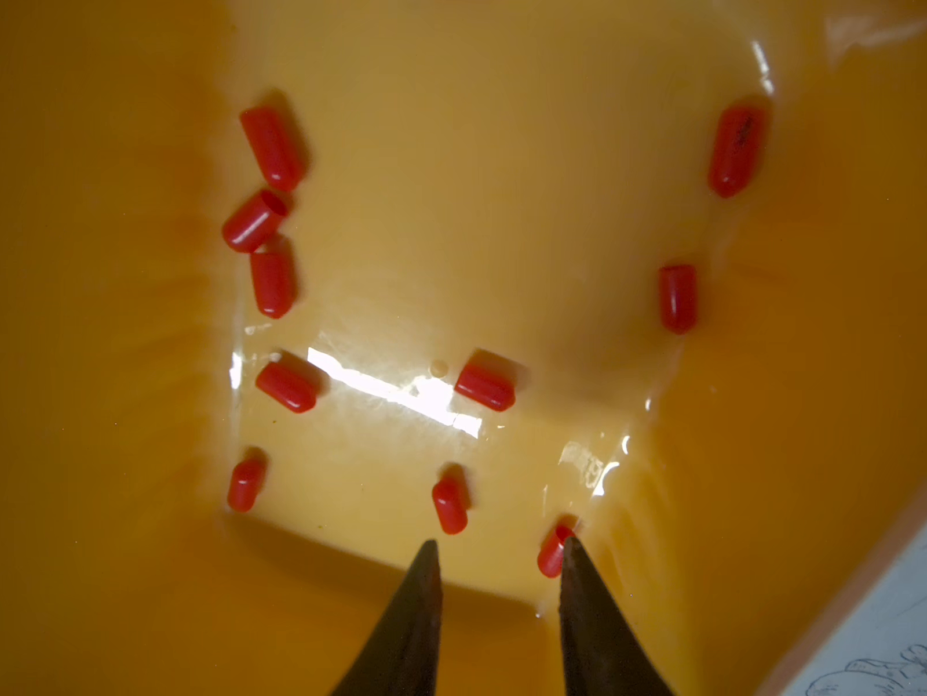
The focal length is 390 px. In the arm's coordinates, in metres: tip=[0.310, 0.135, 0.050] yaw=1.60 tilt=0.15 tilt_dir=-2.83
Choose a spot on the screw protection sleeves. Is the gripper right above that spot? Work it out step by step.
Screw protection sleeves: at (485, 389)
Where the gripper would land: (505, 458)
Gap right in the image ≈ -0.006 m
Gap up in the image ≈ 0.026 m
Image right, in the arm's axes = (cos(yaw), sin(yaw)) = (cos(1.60), sin(1.60)) = (-0.029, 1.000)
Image up, in the arm's axes = (-sin(yaw), cos(yaw)) = (-1.000, -0.029)
Move = gap right · image right + gap up · image up = -0.006 · (-0.029, 1.000) + 0.026 · (-1.000, -0.029) = (-0.026, -0.007) m
Target = tip + move = (0.310, 0.135) + (-0.026, -0.007) = (0.284, 0.128) m
Distance to move = √((-0.026)² + (-0.007)²) = 0.027 m
Lined up (within 0.02 m)? 0.027 ≥ 0.02, so no
